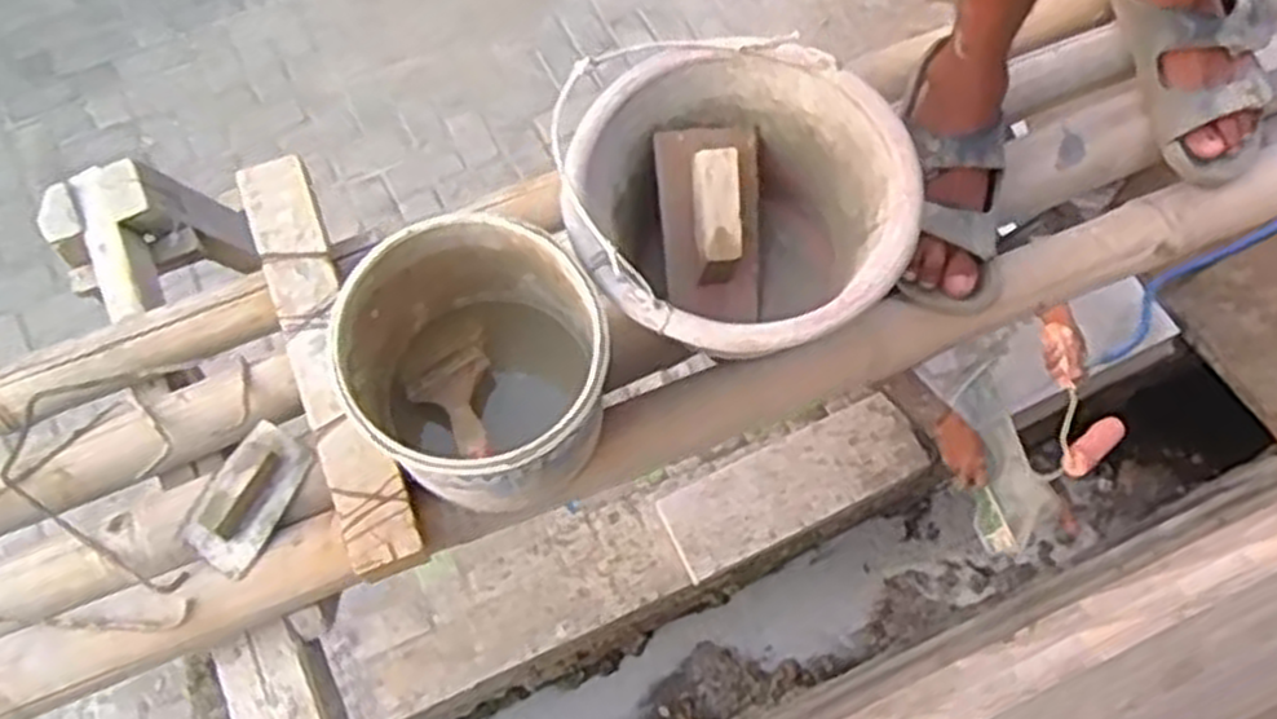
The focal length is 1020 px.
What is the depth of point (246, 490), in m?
0.805
